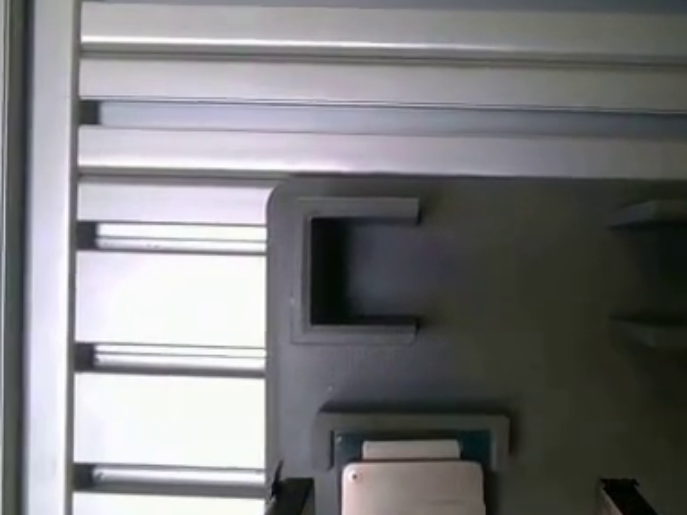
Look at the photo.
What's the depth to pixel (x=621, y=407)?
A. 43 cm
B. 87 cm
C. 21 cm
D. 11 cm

C. 21 cm

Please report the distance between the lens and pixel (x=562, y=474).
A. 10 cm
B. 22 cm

B. 22 cm

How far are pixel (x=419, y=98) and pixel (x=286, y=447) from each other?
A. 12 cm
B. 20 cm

A. 12 cm

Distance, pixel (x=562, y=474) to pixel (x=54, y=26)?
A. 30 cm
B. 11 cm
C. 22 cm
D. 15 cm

C. 22 cm

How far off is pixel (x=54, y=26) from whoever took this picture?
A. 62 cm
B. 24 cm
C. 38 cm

B. 24 cm

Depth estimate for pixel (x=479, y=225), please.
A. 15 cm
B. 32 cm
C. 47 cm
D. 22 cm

D. 22 cm

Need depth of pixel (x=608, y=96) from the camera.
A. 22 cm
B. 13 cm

A. 22 cm

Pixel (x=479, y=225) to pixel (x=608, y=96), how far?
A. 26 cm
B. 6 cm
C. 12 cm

B. 6 cm

